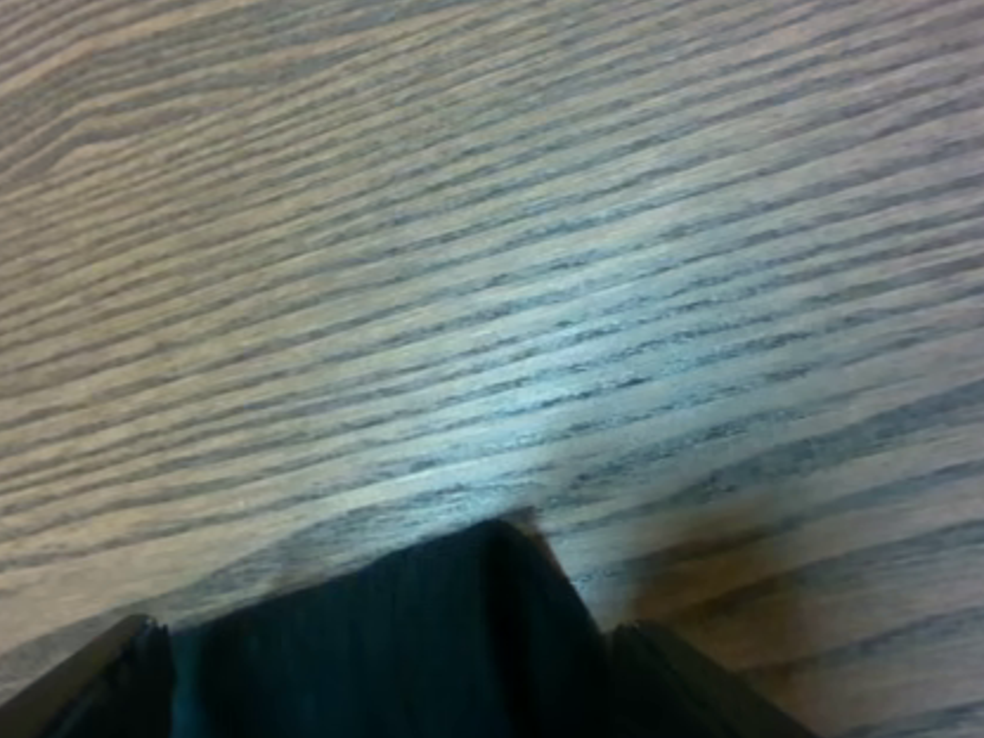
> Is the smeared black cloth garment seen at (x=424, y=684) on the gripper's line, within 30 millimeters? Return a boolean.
True
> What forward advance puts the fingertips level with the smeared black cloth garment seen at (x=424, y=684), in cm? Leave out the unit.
1.2
